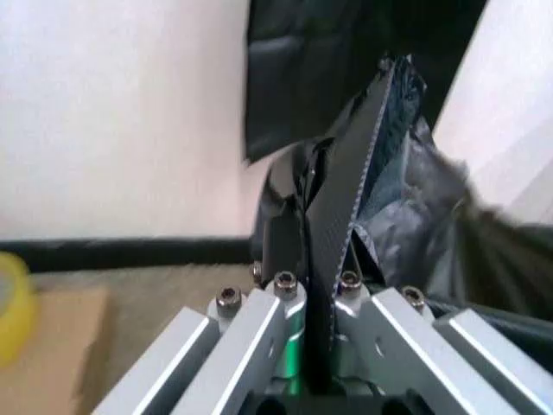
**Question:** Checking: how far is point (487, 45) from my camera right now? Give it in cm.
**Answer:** 41.3

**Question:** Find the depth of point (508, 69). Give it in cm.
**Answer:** 43.9

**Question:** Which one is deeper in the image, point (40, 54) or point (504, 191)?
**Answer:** point (504, 191)

